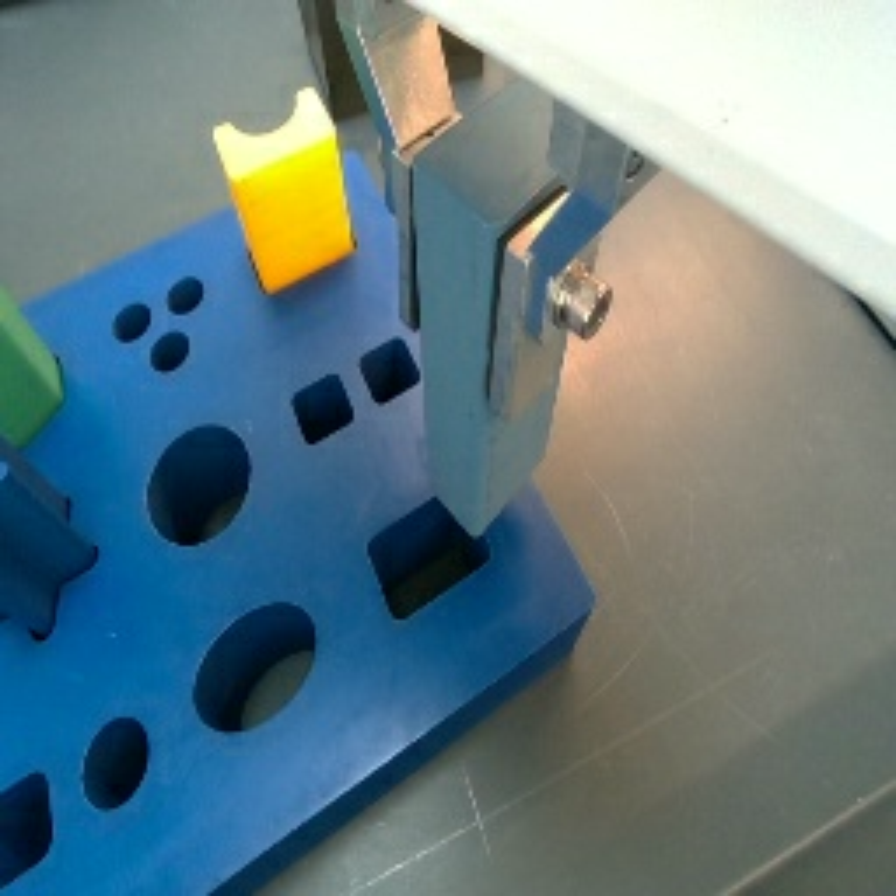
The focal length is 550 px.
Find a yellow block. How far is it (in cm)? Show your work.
Pixel: (285, 201)
Endpoints: (235, 209), (341, 173)
Apparent size = √((341 - 235)² + (209 - 173)²) = 112 px
Actual size ≈ 4.9 cm
Depth = focal length · actual size / apparent size = 550 · 4.9 / 112 = 24.1 cm
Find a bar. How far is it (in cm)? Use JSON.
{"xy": [467, 386], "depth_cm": 15.2}
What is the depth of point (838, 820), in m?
0.22
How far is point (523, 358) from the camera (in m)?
0.14
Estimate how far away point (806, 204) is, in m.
0.06
